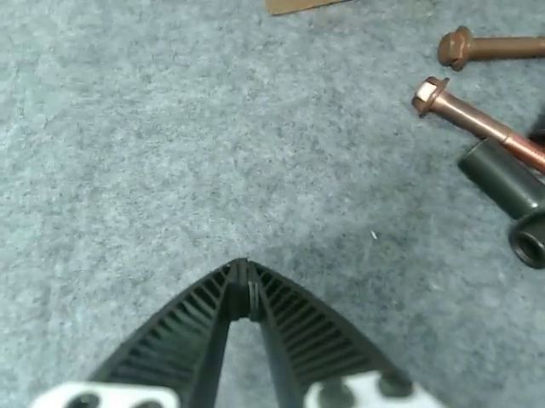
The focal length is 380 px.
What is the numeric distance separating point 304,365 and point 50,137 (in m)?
0.19

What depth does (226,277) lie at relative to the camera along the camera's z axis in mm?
118

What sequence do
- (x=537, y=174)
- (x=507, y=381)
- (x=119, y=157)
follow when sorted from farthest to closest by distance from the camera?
(x=119, y=157) → (x=537, y=174) → (x=507, y=381)

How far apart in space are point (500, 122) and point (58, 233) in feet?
0.71

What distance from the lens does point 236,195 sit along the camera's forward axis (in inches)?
7.38

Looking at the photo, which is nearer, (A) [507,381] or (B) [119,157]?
(A) [507,381]

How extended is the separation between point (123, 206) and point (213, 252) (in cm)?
5.3

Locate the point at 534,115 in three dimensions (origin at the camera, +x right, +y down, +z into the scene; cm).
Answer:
(13.1, -4.4, 19.1)

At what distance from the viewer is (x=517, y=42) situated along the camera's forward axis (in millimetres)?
197

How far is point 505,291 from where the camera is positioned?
6.27 inches

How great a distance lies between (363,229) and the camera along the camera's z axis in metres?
0.17

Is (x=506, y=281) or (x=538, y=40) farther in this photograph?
(x=538, y=40)

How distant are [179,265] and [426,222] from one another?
0.373 ft

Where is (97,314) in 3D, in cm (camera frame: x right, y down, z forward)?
(-7.7, 4.9, 17.0)

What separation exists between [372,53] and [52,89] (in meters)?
0.18

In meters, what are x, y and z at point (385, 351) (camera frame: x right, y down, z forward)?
(0.046, 0.059, 0.155)

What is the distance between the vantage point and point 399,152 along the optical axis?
7.44 inches

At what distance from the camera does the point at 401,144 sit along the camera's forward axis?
191 millimetres

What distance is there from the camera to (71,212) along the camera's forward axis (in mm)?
191

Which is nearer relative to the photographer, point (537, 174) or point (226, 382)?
point (226, 382)

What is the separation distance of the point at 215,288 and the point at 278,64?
0.489ft

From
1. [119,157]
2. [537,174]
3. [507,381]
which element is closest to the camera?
[507,381]

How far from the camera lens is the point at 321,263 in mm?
170
